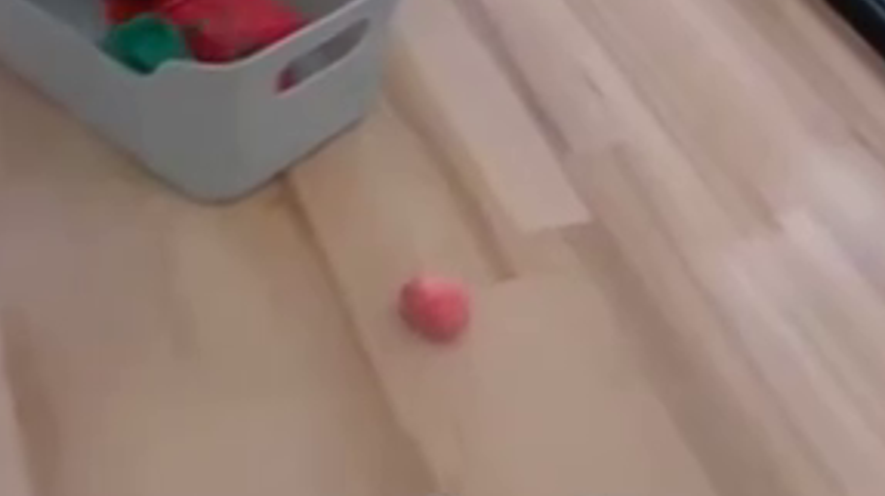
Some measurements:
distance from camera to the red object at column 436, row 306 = 42 centimetres
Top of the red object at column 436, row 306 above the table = 2 centimetres
